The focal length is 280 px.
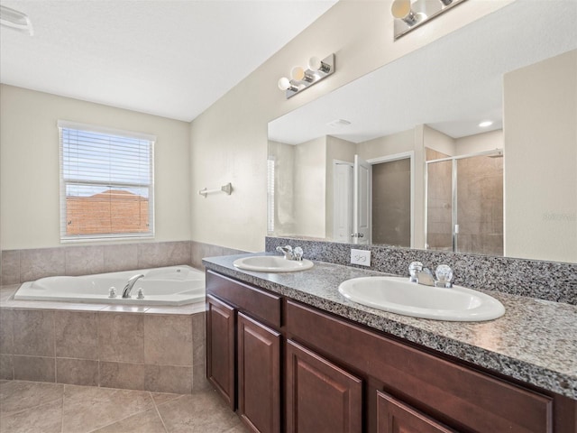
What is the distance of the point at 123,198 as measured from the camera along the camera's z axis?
10.8 ft

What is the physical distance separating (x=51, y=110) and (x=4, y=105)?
34 cm

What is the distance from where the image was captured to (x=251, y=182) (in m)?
2.53

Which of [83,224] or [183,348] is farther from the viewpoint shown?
[83,224]

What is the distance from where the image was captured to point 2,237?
2656 millimetres

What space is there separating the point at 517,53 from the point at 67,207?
3.72m

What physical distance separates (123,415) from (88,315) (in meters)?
0.73

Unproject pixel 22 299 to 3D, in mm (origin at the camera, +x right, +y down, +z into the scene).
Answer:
(-2048, 643, 2195)

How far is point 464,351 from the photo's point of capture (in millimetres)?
655

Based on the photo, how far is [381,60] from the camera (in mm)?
1442

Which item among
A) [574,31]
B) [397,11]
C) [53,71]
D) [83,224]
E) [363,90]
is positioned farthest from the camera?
[83,224]

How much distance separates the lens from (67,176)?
116 inches

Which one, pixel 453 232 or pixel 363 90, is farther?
pixel 363 90

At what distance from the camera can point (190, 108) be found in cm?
328

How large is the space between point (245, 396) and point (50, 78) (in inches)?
121

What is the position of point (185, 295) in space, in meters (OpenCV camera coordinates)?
(-0.86, 0.65, 2.36)

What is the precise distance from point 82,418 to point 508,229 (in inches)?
98.4

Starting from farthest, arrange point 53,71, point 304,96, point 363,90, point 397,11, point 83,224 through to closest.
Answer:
point 83,224, point 53,71, point 304,96, point 363,90, point 397,11

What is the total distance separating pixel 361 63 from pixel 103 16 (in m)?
1.63

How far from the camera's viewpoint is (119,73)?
247cm

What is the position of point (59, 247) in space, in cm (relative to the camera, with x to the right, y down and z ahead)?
(-234, 32, 291)

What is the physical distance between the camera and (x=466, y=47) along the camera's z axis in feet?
3.75

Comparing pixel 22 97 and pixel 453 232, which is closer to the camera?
pixel 453 232
